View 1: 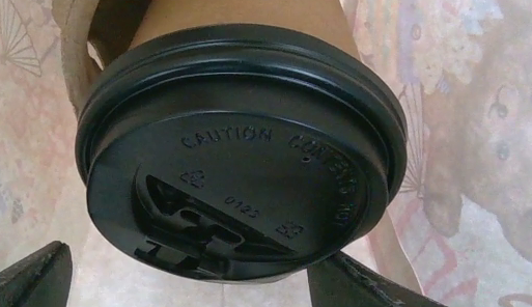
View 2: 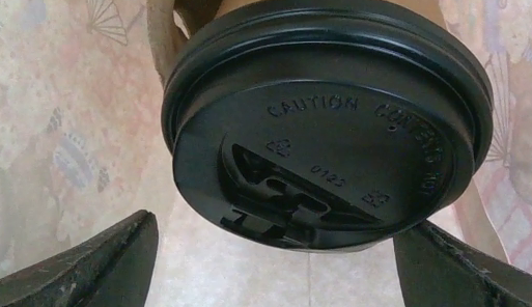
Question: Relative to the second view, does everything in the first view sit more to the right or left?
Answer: left

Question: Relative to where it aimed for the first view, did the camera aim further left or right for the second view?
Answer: left

